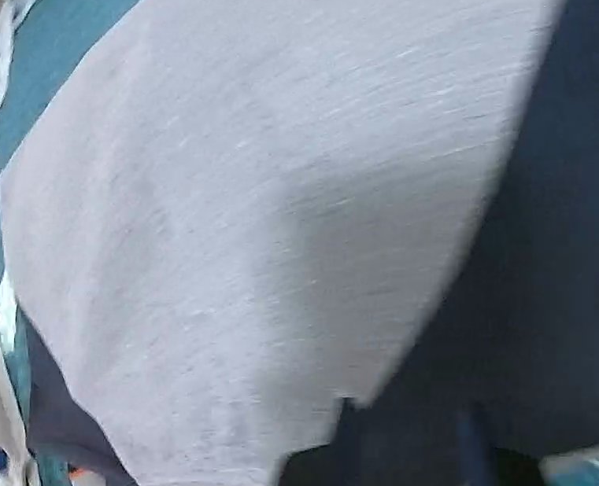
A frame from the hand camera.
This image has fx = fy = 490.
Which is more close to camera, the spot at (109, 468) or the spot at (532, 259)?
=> The spot at (532, 259)
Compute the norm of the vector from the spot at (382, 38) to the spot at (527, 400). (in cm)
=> 15.2cm
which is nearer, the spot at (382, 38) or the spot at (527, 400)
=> The spot at (527, 400)
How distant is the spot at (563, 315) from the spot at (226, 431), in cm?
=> 16.1cm
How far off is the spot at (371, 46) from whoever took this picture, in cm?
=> 19.3cm
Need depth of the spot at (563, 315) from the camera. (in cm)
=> 14.0cm
